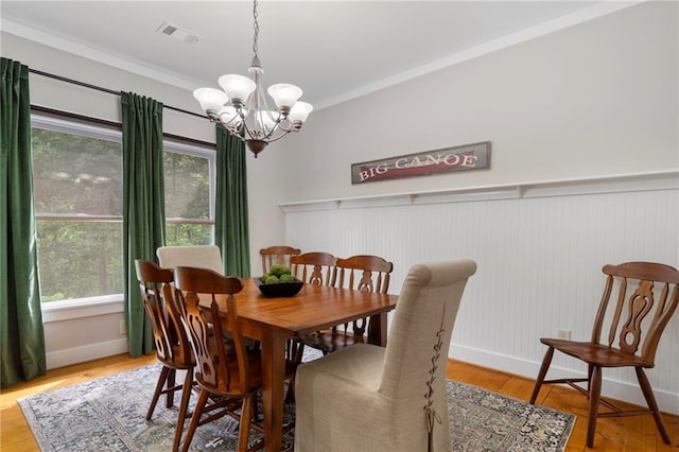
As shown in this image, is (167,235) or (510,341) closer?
(510,341)

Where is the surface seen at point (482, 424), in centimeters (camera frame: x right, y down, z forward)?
(84, 117, 196)

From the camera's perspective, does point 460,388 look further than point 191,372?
Yes

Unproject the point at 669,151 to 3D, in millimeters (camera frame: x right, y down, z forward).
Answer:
(2098, -475, 2117)

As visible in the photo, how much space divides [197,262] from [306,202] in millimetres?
1706

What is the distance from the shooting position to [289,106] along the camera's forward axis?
6.44 ft

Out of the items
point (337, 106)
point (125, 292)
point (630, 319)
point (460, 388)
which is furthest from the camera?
point (337, 106)

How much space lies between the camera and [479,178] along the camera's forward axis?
290 cm

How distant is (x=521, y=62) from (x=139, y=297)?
3.84 metres

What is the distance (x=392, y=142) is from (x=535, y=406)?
8.26 feet

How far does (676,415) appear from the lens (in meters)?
2.07

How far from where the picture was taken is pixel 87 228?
299 centimetres

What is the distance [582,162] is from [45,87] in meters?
4.20

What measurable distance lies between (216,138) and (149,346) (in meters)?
2.24

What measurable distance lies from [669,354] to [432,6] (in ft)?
9.14

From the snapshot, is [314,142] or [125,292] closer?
[125,292]

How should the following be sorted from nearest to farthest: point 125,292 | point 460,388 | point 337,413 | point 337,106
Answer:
point 337,413 → point 460,388 → point 125,292 → point 337,106

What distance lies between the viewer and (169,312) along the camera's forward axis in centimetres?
169

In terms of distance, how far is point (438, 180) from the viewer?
3.12 metres

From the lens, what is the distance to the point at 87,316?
9.61 feet

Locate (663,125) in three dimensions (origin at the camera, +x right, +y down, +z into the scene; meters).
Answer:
(2.07, -0.64, 2.13)

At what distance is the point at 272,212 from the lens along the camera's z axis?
4391mm

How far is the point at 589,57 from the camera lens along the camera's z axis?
2.37 metres
